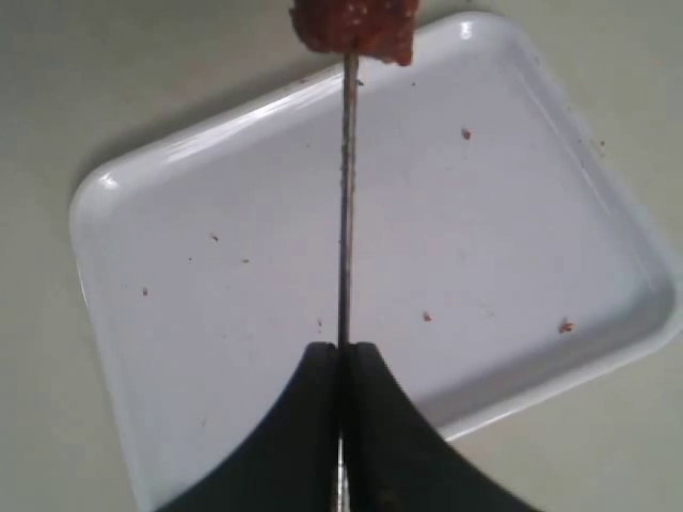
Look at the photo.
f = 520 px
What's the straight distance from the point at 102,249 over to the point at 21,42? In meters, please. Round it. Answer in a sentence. In the real scene, the point at 102,249 and the point at 21,42 are separated by 0.16 meters, point to point.
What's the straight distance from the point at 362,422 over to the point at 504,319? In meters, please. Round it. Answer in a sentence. In the real scene, the point at 362,422 and the point at 504,319 are separated by 0.17 meters, point to point.
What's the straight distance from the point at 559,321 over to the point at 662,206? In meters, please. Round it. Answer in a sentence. In the real scene, the point at 559,321 and the point at 662,206 are separated by 0.07 meters, point to point.
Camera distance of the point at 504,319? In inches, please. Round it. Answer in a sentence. In camera coordinates, the point at 504,319 has a depth of 9 inches.
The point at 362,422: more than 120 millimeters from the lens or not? No.
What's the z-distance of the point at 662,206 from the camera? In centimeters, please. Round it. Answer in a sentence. Measured from the camera, the point at 662,206 is 25 centimeters away.
